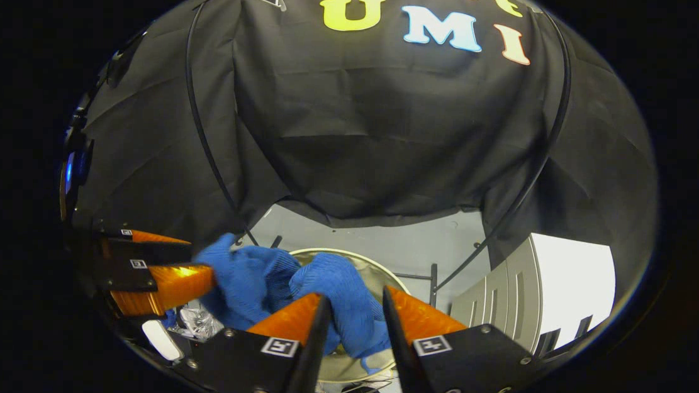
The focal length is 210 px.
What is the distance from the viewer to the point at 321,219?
114.6cm

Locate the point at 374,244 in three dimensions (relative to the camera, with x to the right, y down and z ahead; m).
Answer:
(0.131, 0.285, 1.027)

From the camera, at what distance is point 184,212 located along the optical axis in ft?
2.49

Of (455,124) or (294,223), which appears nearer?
(455,124)

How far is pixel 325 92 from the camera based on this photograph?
2.416 feet

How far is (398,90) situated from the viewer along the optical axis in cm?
68.3

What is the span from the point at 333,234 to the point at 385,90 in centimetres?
84.4

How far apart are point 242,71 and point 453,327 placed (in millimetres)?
1130

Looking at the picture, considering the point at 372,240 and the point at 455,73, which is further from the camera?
the point at 372,240

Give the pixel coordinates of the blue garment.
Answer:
(336, 301)

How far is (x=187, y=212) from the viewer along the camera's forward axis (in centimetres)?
77.4

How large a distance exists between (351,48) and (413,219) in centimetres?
103.7

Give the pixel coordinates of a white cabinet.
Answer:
(537,288)

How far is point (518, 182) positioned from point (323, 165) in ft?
3.55

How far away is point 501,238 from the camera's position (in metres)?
0.96

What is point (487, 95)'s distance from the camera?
0.61 m

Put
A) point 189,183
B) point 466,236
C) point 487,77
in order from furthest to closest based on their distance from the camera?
point 466,236 → point 189,183 → point 487,77

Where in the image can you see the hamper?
[386, 276]

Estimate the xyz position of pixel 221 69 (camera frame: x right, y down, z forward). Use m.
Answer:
(-0.635, -0.704, 0.641)

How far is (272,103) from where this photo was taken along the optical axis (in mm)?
796
